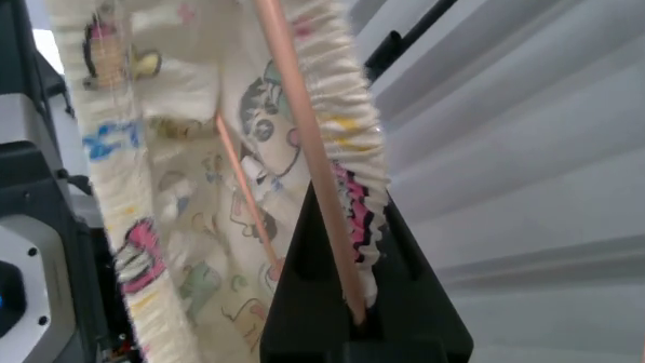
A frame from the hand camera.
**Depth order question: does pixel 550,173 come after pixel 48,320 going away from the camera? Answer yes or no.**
yes

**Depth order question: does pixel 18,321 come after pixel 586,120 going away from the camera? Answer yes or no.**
no

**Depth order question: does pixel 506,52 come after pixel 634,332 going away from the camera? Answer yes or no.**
yes

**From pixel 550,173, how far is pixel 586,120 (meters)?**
0.135 m

